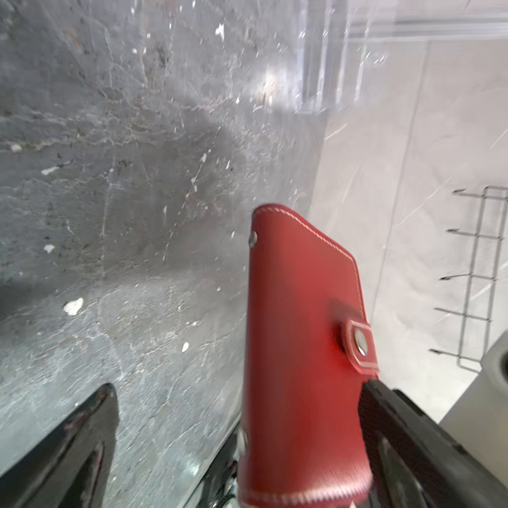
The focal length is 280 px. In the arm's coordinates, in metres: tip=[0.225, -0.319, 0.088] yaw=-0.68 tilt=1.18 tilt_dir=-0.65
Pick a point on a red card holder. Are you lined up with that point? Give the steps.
Red card holder: at (303, 464)
Where the gripper would land if lowered straight down: (73, 339)
Error right in the image ≈ 0.000 m
Error up in the image ≈ -0.016 m
Image right, in the arm's axes = (cos(yaw), sin(yaw)) = (cos(-0.68), sin(-0.68)) = (0.778, -0.629)
Image up, in the arm's axes = (-sin(yaw), cos(yaw)) = (0.629, 0.778)
Move = error right * image right + error up * image up = 0.000 * (0.778, -0.629) + (-0.016) * (0.629, 0.778) = (-0.010, -0.012) m
Target = tip + move = (0.225, -0.319) + (-0.010, -0.012) = (0.215, -0.331) m
Length of the move = sqrt((-0.010)^2 + (-0.012)^2) = 0.016 m
Lined up (within 0.02 m)? 0.016 < 0.02, so yes
